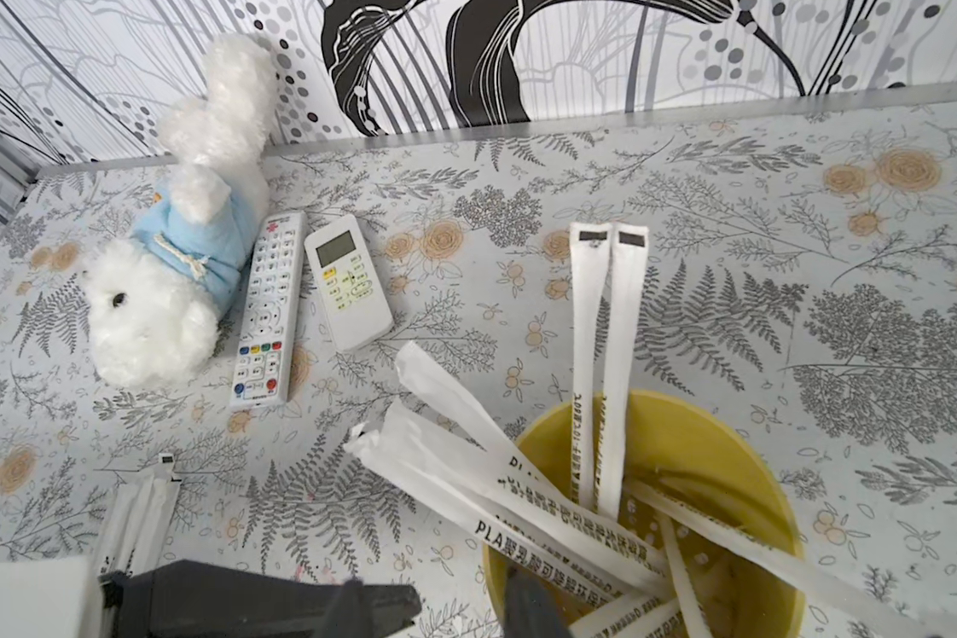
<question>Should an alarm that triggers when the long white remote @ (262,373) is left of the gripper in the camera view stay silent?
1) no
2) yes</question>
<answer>1</answer>
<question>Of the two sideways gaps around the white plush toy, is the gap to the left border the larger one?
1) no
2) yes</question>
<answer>1</answer>
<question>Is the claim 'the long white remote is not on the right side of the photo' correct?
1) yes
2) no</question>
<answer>1</answer>
